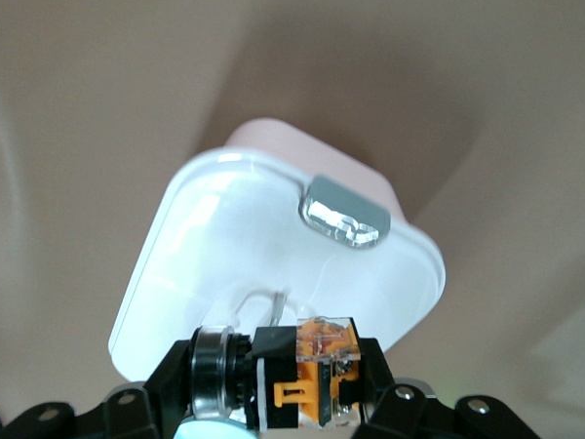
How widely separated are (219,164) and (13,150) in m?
0.333

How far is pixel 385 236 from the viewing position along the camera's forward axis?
261mm

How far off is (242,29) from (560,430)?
852 mm

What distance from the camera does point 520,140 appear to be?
1.243ft

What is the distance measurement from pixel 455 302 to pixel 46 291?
23.58 inches

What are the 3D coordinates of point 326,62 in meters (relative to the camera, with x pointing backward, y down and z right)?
(-0.352, -0.147, 0.032)

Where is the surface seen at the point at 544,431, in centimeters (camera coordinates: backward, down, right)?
(-68.9, 39.5, 46.9)

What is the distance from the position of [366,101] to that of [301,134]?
0.071 meters

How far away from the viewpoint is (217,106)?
387 mm

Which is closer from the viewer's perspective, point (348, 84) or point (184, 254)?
point (184, 254)

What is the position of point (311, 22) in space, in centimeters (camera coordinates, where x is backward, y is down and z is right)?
(-33.3, -17.6, 1.7)

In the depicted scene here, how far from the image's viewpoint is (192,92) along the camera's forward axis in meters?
0.381

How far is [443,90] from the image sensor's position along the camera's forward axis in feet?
1.171

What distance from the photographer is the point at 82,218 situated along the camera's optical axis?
0.483 m

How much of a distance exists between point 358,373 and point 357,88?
29.2cm

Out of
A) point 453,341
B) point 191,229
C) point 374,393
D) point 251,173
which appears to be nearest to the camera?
point 374,393

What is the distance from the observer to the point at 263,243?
11.02 inches

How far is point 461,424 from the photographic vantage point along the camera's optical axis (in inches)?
3.93

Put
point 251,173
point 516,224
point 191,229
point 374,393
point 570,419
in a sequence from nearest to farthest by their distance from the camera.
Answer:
point 374,393 < point 251,173 < point 191,229 < point 516,224 < point 570,419

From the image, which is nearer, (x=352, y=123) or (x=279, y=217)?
(x=279, y=217)

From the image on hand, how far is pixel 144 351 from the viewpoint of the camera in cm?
37.5

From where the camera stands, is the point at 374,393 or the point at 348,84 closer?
the point at 374,393

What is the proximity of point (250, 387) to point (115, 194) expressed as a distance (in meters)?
0.384
